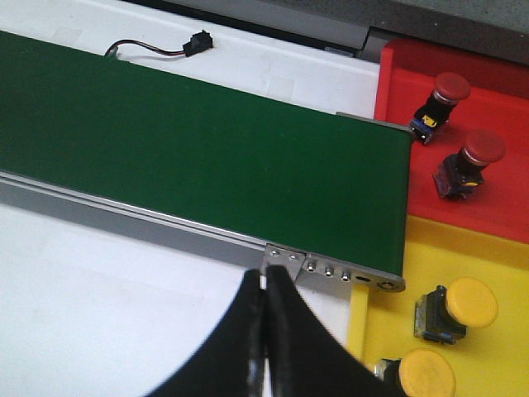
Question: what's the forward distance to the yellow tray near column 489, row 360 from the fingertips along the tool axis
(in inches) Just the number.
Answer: 7.3

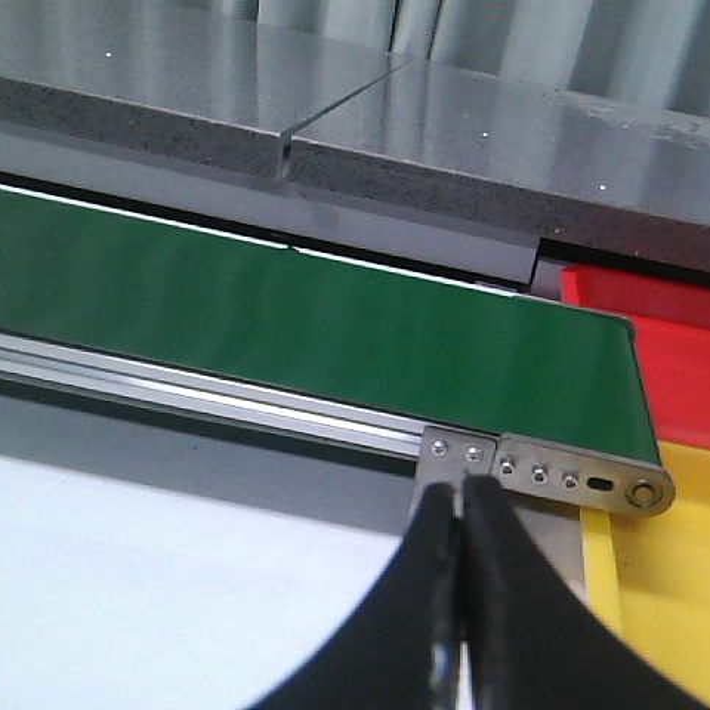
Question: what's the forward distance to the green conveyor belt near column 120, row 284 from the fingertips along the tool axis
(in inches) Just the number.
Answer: 10.6

